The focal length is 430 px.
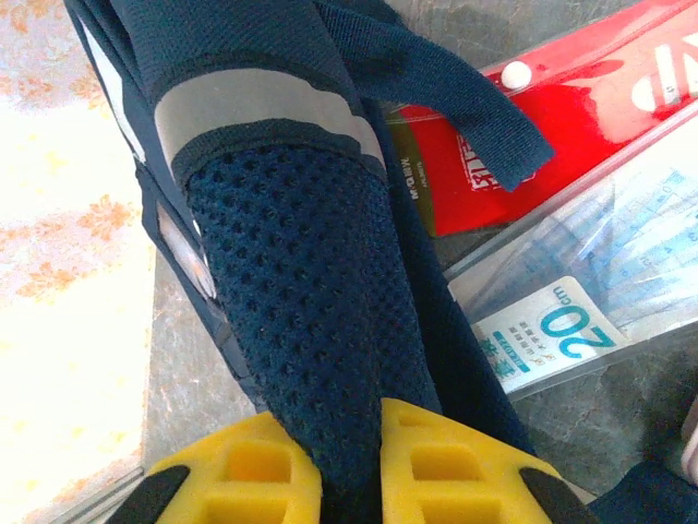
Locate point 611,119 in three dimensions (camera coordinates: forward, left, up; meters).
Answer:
(0.187, -0.114, 0.062)

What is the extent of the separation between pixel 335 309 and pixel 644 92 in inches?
7.23

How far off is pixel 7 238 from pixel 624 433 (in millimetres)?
524

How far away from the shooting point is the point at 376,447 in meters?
0.07

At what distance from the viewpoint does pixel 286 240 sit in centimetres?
7.2

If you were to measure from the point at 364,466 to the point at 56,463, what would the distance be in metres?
0.76

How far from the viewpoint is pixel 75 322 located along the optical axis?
51.4cm

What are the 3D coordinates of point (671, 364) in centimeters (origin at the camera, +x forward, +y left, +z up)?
(20.4, -15.4, -5.1)

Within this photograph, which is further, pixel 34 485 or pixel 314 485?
pixel 34 485

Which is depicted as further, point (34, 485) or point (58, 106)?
point (34, 485)

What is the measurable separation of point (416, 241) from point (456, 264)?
2.84 inches

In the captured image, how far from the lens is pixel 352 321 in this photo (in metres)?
0.07

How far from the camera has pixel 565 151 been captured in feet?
0.66

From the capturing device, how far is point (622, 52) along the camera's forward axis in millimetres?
180

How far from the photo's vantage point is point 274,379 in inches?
2.64

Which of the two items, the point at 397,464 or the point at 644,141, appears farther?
the point at 644,141

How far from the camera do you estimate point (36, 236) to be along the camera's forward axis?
0.42 metres
